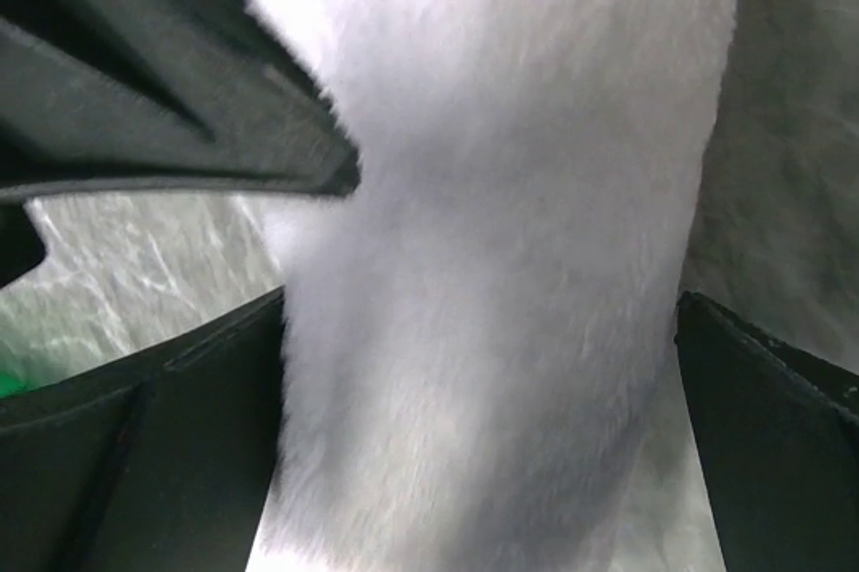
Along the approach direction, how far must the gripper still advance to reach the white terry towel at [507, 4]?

About 0.006m.

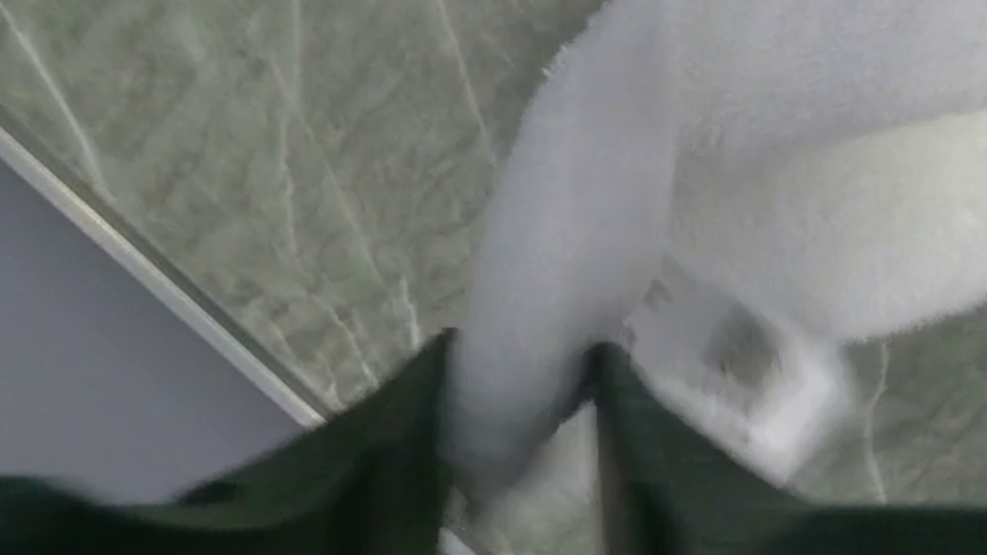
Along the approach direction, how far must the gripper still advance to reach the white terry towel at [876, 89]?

About 0.040m.

